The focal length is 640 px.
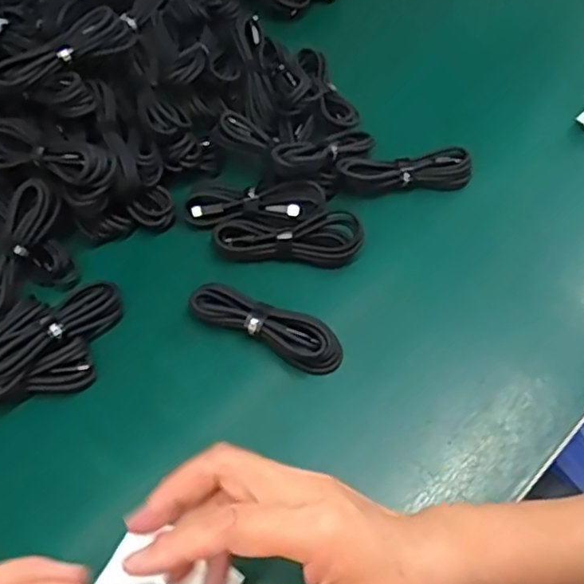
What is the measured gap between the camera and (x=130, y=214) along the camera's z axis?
505 millimetres

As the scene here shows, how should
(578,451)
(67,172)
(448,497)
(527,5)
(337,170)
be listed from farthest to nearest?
1. (578,451)
2. (527,5)
3. (337,170)
4. (67,172)
5. (448,497)

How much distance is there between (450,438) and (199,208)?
0.256m

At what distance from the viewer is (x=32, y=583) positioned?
264 mm

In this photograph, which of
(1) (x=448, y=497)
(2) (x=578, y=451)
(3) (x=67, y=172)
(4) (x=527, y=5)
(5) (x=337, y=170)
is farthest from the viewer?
(2) (x=578, y=451)

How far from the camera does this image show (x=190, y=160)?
20.55 inches

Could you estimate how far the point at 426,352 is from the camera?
461 mm

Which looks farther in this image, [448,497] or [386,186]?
[386,186]

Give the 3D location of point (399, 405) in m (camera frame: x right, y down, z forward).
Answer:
(0.074, 0.077, 0.438)

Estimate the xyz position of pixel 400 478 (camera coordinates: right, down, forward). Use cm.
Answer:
(6.9, 11.9, 40.9)

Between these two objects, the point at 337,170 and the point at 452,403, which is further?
the point at 337,170

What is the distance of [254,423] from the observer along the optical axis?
1.402 ft

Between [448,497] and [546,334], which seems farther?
[546,334]

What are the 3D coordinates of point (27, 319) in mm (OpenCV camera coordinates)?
(-185, 19, 445)

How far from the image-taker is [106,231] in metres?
0.496

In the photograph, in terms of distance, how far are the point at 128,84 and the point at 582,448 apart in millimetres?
887

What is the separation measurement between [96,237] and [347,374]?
0.728 ft

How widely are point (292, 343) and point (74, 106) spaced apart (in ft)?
0.811

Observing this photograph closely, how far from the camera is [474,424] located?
0.428 m

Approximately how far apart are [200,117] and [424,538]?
0.380m

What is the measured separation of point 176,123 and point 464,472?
1.096 ft

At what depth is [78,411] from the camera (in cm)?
43.2

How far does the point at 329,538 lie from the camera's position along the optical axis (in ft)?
0.882
